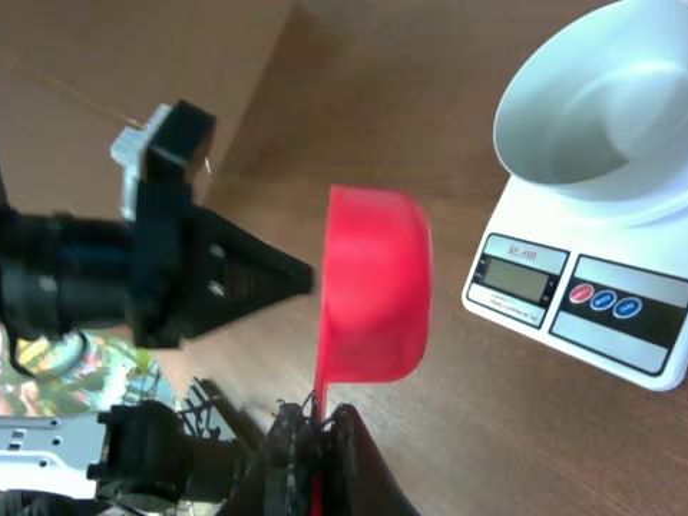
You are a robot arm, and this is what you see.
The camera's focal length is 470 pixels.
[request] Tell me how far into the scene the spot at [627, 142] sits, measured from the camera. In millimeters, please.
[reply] 288
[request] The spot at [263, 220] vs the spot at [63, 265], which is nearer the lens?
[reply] spot at [63, 265]
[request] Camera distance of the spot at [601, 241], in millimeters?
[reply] 298
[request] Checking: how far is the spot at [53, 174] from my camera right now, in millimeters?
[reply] 836
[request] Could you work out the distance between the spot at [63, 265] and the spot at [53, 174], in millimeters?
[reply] 757
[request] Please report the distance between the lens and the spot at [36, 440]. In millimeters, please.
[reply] 376
